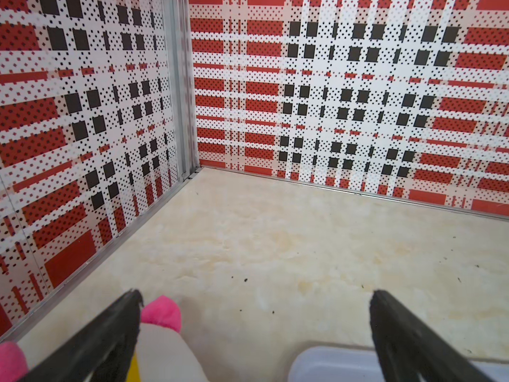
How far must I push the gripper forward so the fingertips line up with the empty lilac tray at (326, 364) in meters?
approximately 0.053 m

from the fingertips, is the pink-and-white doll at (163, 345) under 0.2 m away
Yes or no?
yes

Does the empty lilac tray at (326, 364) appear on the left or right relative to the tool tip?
right

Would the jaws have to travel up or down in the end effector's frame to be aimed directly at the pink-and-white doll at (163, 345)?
down

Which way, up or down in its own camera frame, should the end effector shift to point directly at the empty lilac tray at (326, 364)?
down

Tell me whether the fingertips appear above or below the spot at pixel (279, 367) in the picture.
above

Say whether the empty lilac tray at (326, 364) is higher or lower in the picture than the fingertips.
lower

